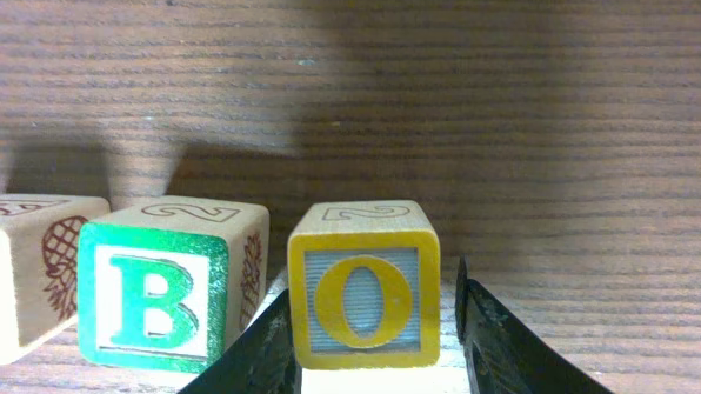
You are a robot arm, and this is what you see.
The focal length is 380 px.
| required lateral move for the plain cube located at (42,219) | Left |
| hand move to the block located at (361,242) | 0cm left, 3cm up, 1cm back |
| up/down move to align with the plain cube located at (42,219) (tool frame) | 3cm up |
